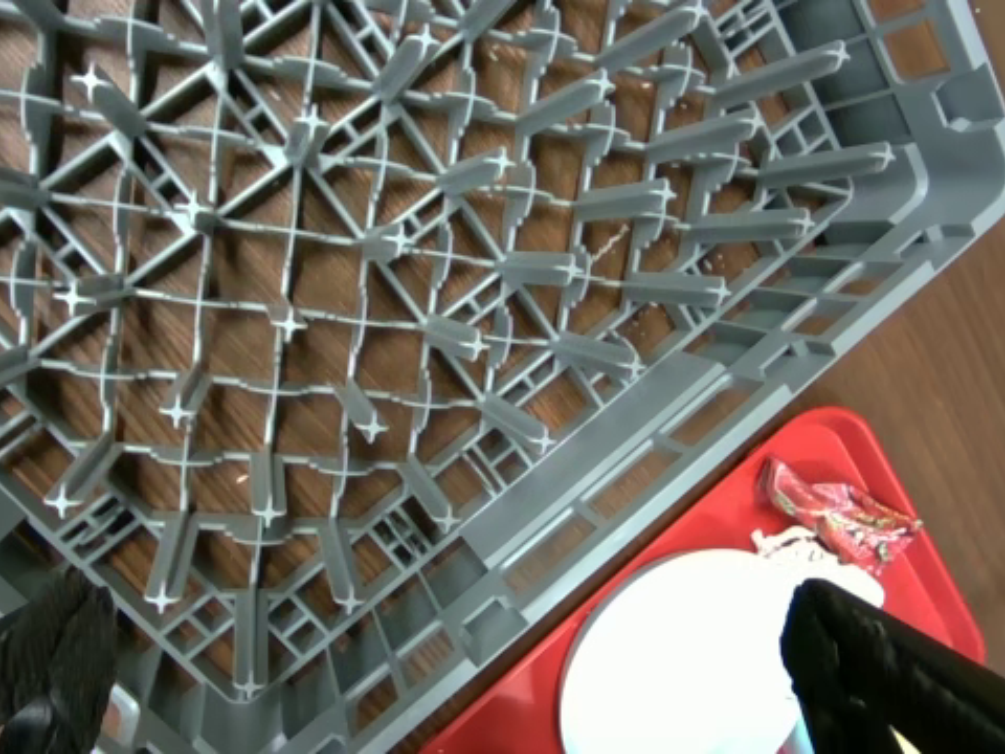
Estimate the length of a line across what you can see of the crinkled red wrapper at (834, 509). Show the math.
Physical size ≈ 4.0 cm
Edges: (820, 537), (848, 484)
Size in pixels = √((848 - 820)² + (537 - 484)²) = 60 px
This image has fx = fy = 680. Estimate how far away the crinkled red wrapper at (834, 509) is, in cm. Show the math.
Distance from the camera = focal length × physical size / size in pixels = 680 × 4.0 / 60 = 45.3 cm
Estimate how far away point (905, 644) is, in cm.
7.2
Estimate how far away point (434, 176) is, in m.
0.338
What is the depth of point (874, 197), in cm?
38.5
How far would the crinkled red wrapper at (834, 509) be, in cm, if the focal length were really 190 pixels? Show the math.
Distance from the camera = focal length × physical size / size in pixels = 190 × 4.0 / 60 = 12.7 cm
